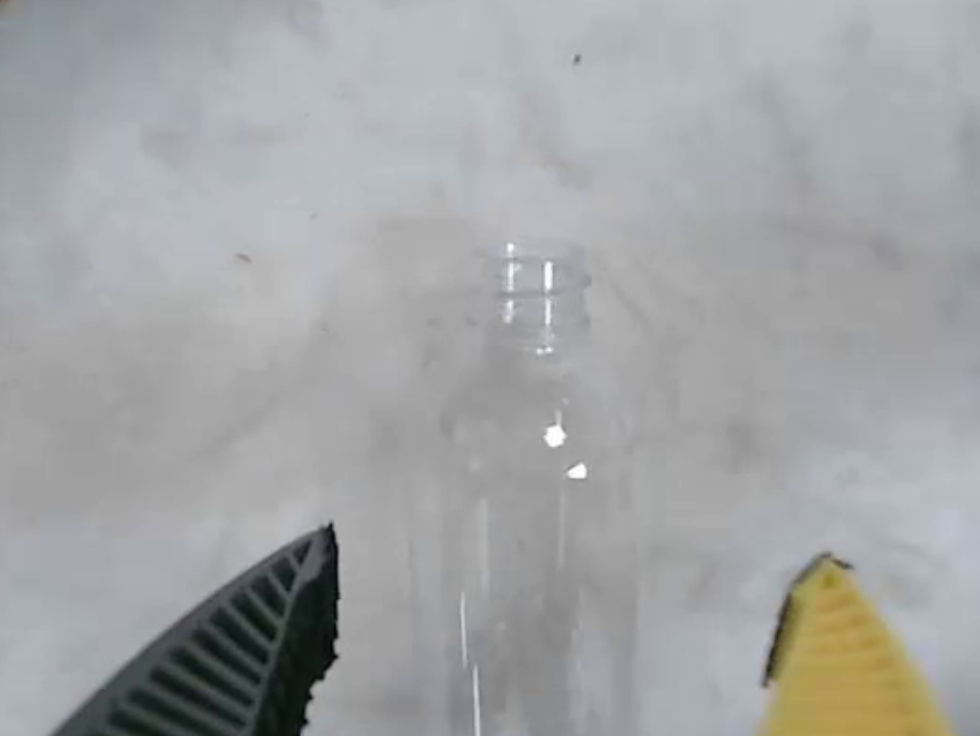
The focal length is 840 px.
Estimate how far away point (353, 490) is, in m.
0.18
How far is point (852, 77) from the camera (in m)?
0.15
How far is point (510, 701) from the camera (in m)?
0.19
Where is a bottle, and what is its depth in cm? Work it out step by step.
Location: (523, 537)
Endpoints: (413, 558), (633, 552)
Size in the image = √((633 − 413)² + (558 − 552)²) = 220 px
Real size ≈ 4.7 cm
Distance = focal length × real size ÷ size in the image = 840 × 4.7 ÷ 220 = 17.9 cm
